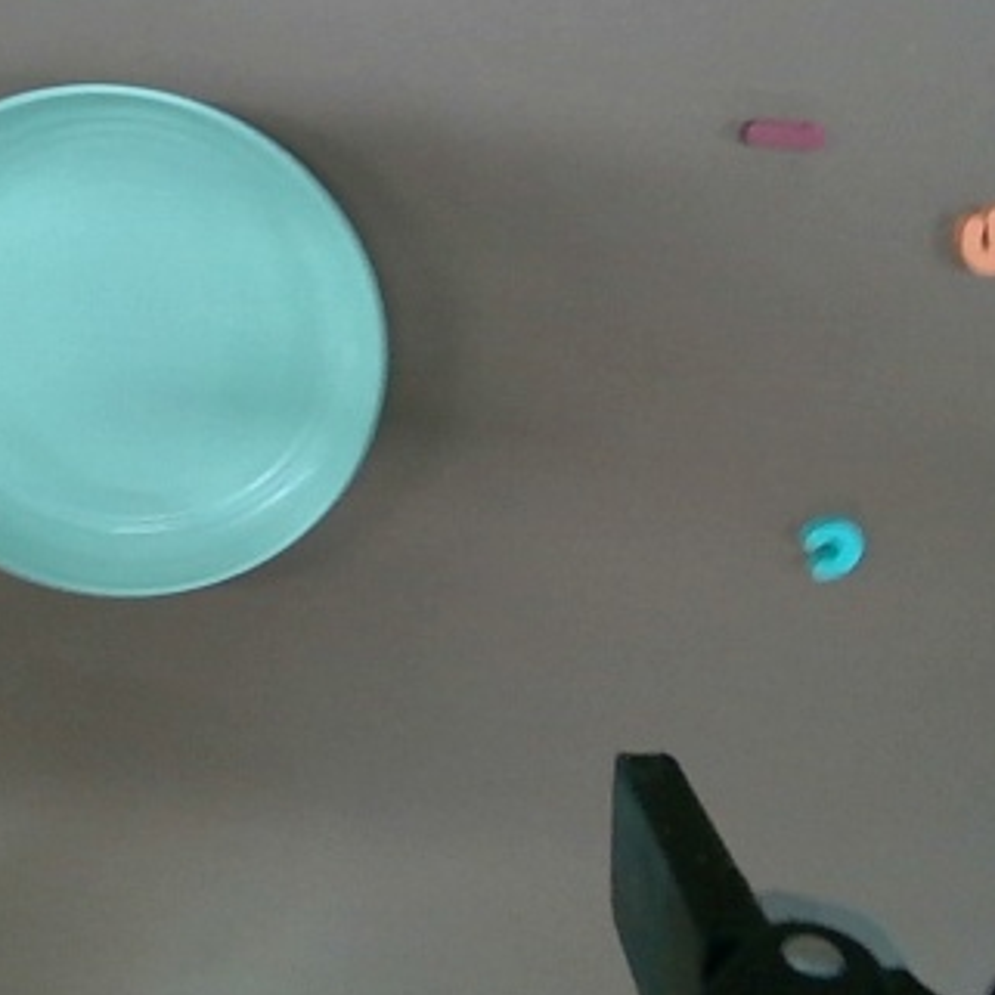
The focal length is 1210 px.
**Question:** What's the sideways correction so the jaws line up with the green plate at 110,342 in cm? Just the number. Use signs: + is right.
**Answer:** -7.7

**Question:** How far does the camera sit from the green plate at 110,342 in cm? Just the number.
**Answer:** 45.6

